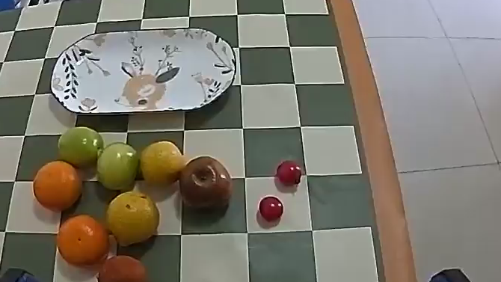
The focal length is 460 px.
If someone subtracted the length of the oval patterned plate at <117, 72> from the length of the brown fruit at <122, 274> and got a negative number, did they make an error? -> no
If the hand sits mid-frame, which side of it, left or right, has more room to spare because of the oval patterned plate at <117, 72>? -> right
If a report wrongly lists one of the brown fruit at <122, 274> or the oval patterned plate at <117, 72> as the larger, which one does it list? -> the brown fruit
